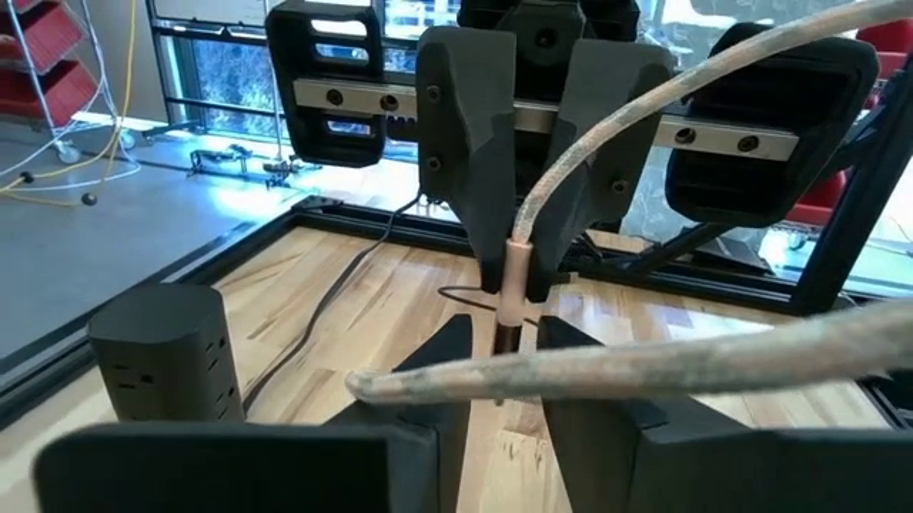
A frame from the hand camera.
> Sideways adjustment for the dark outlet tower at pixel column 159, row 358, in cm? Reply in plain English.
The arm's lateral step to align the jaws with the dark outlet tower at pixel column 159, row 358 is 17.5 centimeters to the left.
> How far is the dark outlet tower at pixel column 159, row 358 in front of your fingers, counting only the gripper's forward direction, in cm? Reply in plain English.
The approach depth from the fingertips to the dark outlet tower at pixel column 159, row 358 is about 11.9 centimeters.
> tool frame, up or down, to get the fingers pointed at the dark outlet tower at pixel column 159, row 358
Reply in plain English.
In the end effector's frame, pointing straight at the dark outlet tower at pixel column 159, row 358 requires the gripper to move down.
